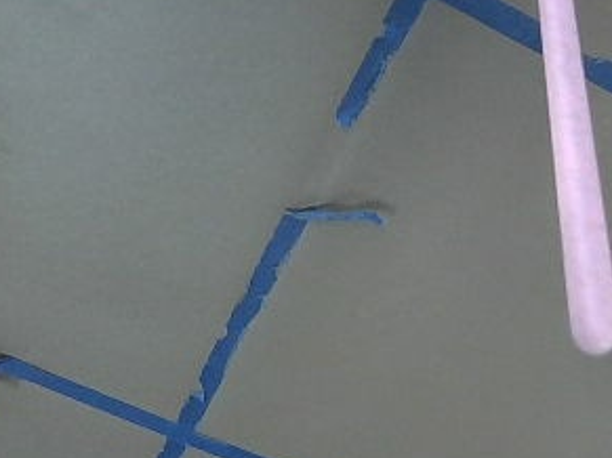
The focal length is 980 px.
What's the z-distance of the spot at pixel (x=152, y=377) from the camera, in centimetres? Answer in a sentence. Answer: Looking through the camera, the spot at pixel (x=152, y=377) is about 44.1 centimetres away.
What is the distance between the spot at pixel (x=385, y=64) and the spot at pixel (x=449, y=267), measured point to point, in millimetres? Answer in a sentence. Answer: The actual distance between the spot at pixel (x=385, y=64) and the spot at pixel (x=449, y=267) is close to 88 millimetres.
